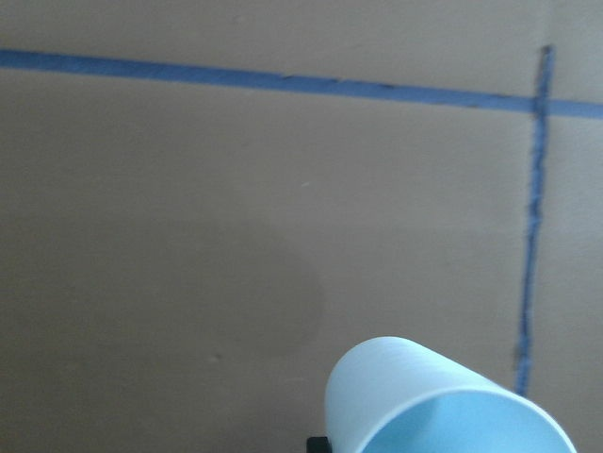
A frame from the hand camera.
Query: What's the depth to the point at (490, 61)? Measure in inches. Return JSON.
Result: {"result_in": 12.0}
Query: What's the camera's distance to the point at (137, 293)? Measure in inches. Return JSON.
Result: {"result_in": 10.8}
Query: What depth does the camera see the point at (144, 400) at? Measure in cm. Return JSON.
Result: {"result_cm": 27.8}
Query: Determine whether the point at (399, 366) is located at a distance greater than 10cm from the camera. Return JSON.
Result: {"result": true}
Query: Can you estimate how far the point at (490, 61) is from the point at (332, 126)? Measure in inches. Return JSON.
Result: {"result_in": 4.8}
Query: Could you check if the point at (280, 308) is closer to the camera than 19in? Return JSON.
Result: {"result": true}
